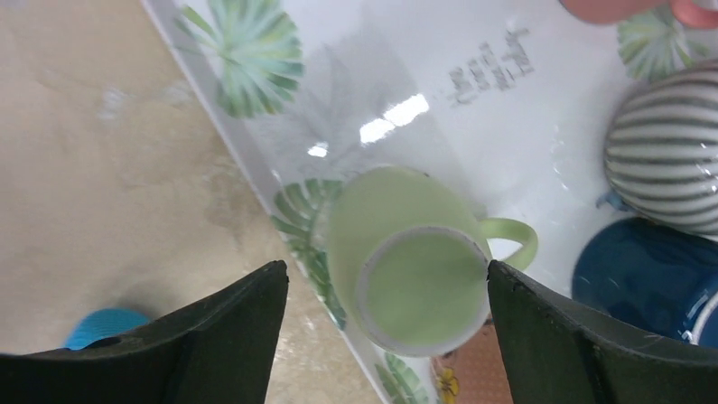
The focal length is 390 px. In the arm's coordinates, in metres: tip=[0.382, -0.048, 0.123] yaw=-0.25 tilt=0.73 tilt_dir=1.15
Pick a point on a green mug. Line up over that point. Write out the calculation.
Green mug: pixel (407, 248)
Spot straight below the gripper: (383, 289)
Error right in the picture ≈ 0.009 m
Error up in the picture ≈ 0.017 m
Picture right, in the arm's axes = (cos(yaw), sin(yaw)) = (cos(-0.25), sin(-0.25)) = (0.969, -0.247)
Picture up, in the arm's axes = (-sin(yaw), cos(yaw)) = (0.247, 0.969)
Move = error right × picture right + error up × picture up = 0.009 × (0.969, -0.247) + 0.017 × (0.247, 0.969) = (0.013, 0.014) m
Goal = tip + move = (0.382, -0.048) + (0.013, 0.014) = (0.395, -0.034) m
Distance to move = √(0.013² + 0.014²) = 0.019 m
Lined up to begin with (within 0.02 m)? 0.019 < 0.02, so yes
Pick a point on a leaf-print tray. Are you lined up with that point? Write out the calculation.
Leaf-print tray: pixel (469, 90)
Spot straight below the gripper: (383, 289)
Error right in the picture ≈ 0.066 m
Error up in the picture ≈ 0.097 m
Picture right, in the arm's axes = (cos(yaw), sin(yaw)) = (cos(-0.25), sin(-0.25)) = (0.969, -0.247)
Picture up, in the arm's axes = (-sin(yaw), cos(yaw)) = (0.247, 0.969)
Move = error right × picture right + error up × picture up = 0.066 × (0.969, -0.247) + 0.097 × (0.247, 0.969) = (0.088, 0.078) m
Goal = tip + move = (0.382, -0.048) + (0.088, 0.078) = (0.470, 0.030) m
Distance to move = √(0.088² + 0.078²) = 0.118 m
Lined up (within 0.02 m)? 0.118 ≥ 0.02, so no
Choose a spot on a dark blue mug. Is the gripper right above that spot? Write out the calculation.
Dark blue mug: pixel (660, 277)
Spot straight below the gripper: (383, 289)
Error right in the picture ≈ 0.165 m
Error up in the picture ≈ -0.013 m (measured parallel to the ground, though from here the point appears above the landing spot)
Picture right, in the arm's axes = (cos(yaw), sin(yaw)) = (cos(-0.25), sin(-0.25)) = (0.969, -0.247)
Picture up, in the arm's axes = (-sin(yaw), cos(yaw)) = (0.247, 0.969)
Move = error right × picture right + error up × picture up = 0.165 × (0.969, -0.247) + (-0.013) × (0.247, 0.969) = (0.157, -0.053) m
Goal = tip + move = (0.382, -0.048) + (0.157, -0.053) = (0.539, -0.101) m
Distance to move = √(0.157² + (-0.053)²) = 0.166 m
Lined up (within 0.02 m)? 0.166 ≥ 0.02, so no
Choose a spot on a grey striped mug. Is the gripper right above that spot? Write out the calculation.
Grey striped mug: pixel (685, 155)
Spot straight below the gripper: (383, 289)
Error right in the picture ≈ 0.164 m
Error up in the picture ≈ 0.055 m
Picture right, in the arm's axes = (cos(yaw), sin(yaw)) = (cos(-0.25), sin(-0.25)) = (0.969, -0.247)
Picture up, in the arm's axes = (-sin(yaw), cos(yaw)) = (0.247, 0.969)
Move = error right × picture right + error up × picture up = 0.164 × (0.969, -0.247) + 0.055 × (0.247, 0.969) = (0.173, 0.013) m
Goal = tip + move = (0.382, -0.048) + (0.173, 0.013) = (0.555, -0.035) m
Distance to move = √(0.173² + 0.013²) = 0.173 m
Lined up (within 0.02 m)? 0.173 ≥ 0.02, so no
